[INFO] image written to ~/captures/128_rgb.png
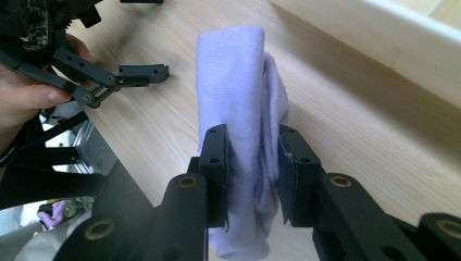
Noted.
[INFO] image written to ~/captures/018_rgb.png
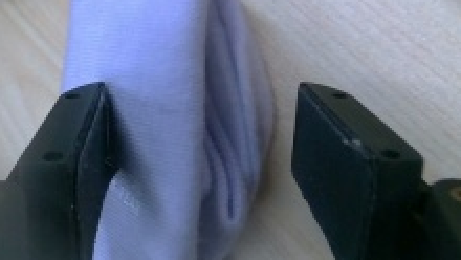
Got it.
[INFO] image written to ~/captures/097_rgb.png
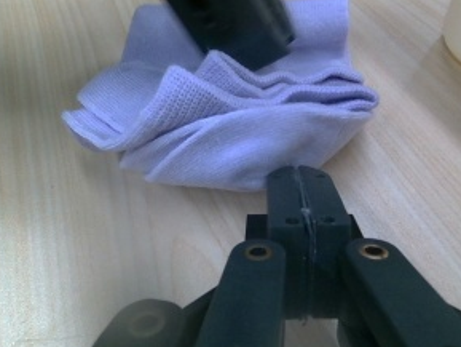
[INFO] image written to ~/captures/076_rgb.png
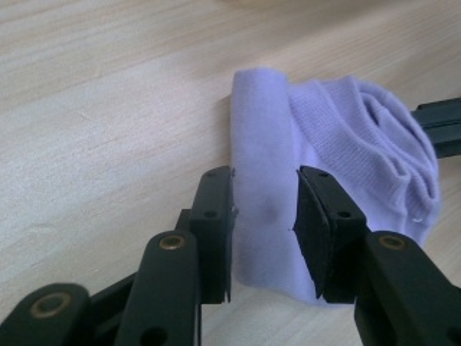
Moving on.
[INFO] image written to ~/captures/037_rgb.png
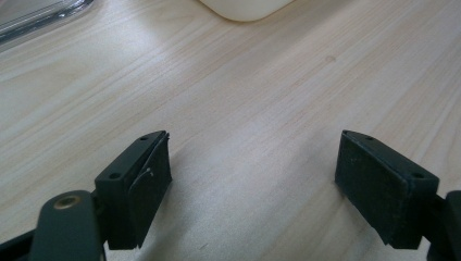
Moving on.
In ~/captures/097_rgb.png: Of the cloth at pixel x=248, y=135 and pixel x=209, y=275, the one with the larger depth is pixel x=209, y=275.
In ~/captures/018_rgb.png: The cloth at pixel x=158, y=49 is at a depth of 4 in.
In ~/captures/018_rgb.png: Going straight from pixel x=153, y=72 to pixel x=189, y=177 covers 1 in.
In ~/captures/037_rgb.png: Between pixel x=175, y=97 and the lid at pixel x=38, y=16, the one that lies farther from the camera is the lid at pixel x=38, y=16.
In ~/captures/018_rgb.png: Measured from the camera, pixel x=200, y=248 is 4 in away.
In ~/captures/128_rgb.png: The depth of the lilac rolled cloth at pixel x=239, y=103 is 4 in.
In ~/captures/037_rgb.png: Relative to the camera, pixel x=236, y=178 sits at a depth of 4 in.
